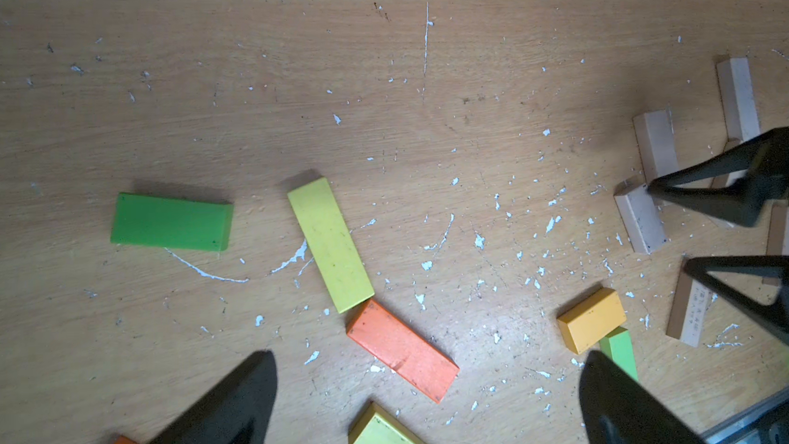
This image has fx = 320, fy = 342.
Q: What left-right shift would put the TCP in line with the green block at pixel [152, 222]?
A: 16.9 cm left
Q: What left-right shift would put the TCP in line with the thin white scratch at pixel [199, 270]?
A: 15.1 cm left
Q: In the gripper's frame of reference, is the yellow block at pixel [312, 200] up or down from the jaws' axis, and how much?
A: 2.0 cm down
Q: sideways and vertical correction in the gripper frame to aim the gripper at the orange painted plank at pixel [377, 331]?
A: 3.2 cm left, 10.4 cm down
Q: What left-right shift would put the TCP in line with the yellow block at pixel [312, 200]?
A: 7.7 cm left
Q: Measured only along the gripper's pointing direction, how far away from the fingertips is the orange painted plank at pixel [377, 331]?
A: 10.0 cm
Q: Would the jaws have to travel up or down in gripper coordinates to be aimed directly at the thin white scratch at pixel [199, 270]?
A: down
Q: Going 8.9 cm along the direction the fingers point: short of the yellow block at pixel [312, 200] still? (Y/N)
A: Y
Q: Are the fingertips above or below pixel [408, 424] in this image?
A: above
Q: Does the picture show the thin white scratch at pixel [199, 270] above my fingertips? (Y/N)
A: Y
